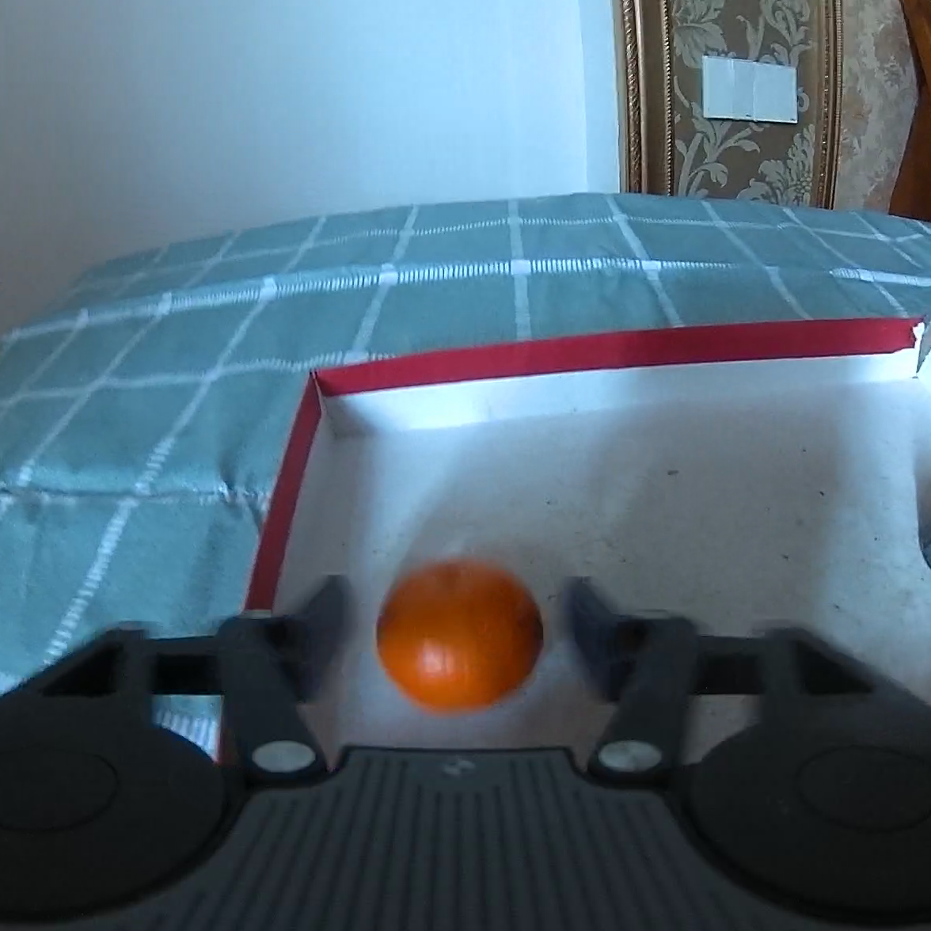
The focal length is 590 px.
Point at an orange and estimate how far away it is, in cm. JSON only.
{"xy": [460, 644], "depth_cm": 13.3}
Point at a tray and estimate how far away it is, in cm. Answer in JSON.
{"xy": [632, 355], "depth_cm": 24.2}
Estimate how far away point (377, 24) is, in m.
0.588
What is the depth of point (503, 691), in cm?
13.6
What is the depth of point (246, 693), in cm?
7.4
